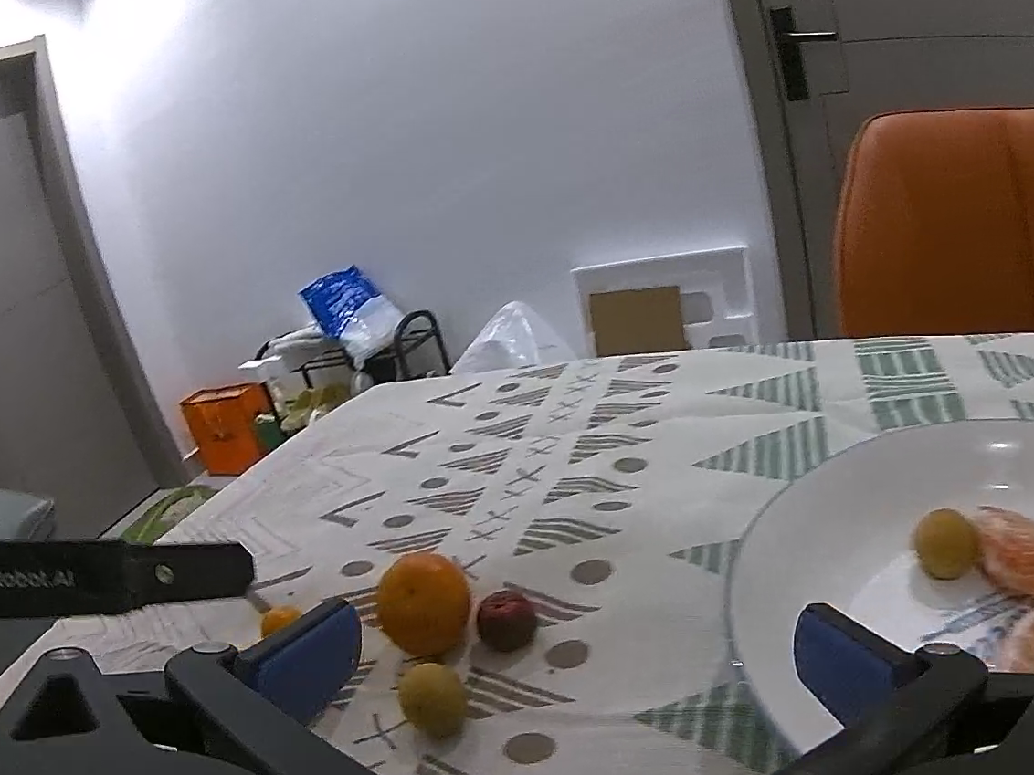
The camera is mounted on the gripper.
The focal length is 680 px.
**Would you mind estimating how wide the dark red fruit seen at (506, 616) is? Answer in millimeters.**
I'd put it at 26 mm.

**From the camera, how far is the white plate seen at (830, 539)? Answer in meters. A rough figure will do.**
About 0.25 m.

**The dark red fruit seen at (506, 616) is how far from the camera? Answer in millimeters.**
It's 266 mm away.

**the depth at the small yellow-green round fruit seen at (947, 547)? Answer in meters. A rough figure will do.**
Maybe 0.23 m.

